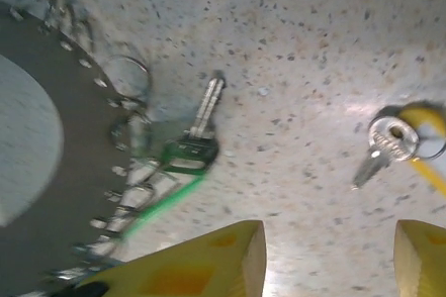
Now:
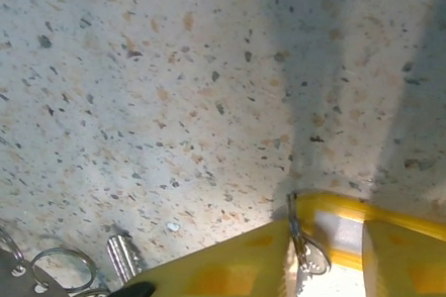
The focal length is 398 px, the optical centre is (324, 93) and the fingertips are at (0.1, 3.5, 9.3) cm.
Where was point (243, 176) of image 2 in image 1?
[349, 68]
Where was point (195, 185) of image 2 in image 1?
[307, 63]
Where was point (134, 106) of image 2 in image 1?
out of view
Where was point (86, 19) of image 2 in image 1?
out of view
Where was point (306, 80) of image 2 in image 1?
[439, 18]
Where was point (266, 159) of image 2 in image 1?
[376, 61]
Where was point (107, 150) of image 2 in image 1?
[255, 14]
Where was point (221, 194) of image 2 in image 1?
[323, 77]
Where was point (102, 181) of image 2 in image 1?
[230, 36]
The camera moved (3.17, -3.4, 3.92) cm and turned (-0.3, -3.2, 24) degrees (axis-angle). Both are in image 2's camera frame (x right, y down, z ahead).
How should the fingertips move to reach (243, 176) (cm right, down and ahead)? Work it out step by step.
Match in image 1: (349, 68)
Lens distortion: small
Without the rotation = (349, 68) rotated by (0.3, 3.2, -24) degrees = (358, 53)
Parallax in y = 53 - 176 = -123 px
Pixels from centre = 53 - 93 = -40 px
Depth = (focal length * move down - pixels from centre * move ahead) / parallax = (398 * (-3.4) - (-40) * 3.92) / (-123) = (-1353.2 - (-156.8)) / (-123) = -1196.4 / (-123) = 9.7 cm
Right of the camera = (x - centre x) * depth / focal length = (243 - 324) * 9.7 / 398 = -2.0 cm
Down from the camera = (y - centre y) * depth / focal length = (176 - 93) * 9.7 / 398 = 2.0 cm
Offset = (right, down, depth) - fingertips = (-2.0, 2.0, 9.7) - (0.1, 3.5, 9.3) = (-2.1, -1.5, 0.4) cm
Is that point where the fingertips would close? maybe
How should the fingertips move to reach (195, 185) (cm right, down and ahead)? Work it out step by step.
Match in image 1: (307, 63)
Lens distortion: small
Without the rotation = (307, 63) rotated by (0.3, 3.2, -24) degrees = (317, 66)
Parallax in x = 317 - 195 = 122 px
Pixels from centre = 317 - 324 = -7 px
Depth = (focal length * move right - pixels from centre * move ahead) / parallax = (398 * 3.17 - (-7) * 3.92) / 122 = (1261.66 - (-27.44)) / 122 = 1289.1 / 122 = 10.6 cm
Right of the camera = (x - centre x) * depth / focal length = (195 - 324) * 10.6 / 398 = -3.4 cm
Down from the camera = (y - centre y) * depth / focal length = (185 - 93) * 10.6 / 398 = 2.5 cm
Offset = (right, down, depth) - fingertips = (-3.4, 2.5, 10.6) - (0.1, 3.5, 9.3) = (-3.5, -1.0, 1.3) cm
Is that point where the fingertips would close? no
